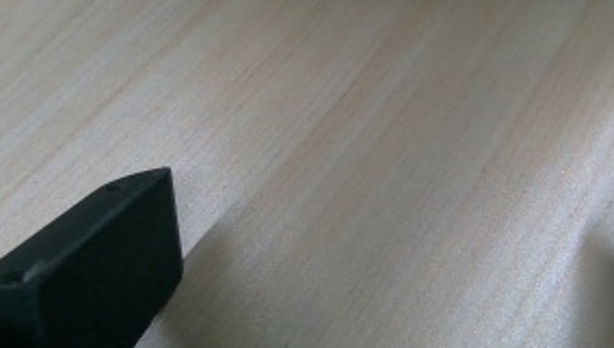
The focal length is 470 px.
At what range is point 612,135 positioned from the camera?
10.3 cm

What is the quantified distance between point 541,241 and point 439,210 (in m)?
0.022

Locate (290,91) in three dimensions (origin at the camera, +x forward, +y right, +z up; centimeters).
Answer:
(11.8, -0.4, 2.1)

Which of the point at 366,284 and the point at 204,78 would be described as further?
the point at 204,78

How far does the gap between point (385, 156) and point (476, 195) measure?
0.022 meters

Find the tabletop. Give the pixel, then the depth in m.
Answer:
[362, 163], 0.107 m

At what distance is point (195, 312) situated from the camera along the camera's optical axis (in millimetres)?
98

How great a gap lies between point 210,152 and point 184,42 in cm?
3.5

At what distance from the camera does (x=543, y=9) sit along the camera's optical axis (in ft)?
0.395

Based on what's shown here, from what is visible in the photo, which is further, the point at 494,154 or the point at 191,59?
the point at 191,59

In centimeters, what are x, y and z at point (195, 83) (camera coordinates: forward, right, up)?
(12.2, -2.8, 2.3)

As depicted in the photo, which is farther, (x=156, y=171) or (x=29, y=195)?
(x=29, y=195)

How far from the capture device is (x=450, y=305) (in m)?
0.092

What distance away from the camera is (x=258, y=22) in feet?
0.419

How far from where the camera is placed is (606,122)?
0.344 feet

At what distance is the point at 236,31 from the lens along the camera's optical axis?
12.7 centimetres

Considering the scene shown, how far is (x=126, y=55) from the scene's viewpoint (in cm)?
12.8

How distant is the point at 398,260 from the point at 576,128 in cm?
5.4
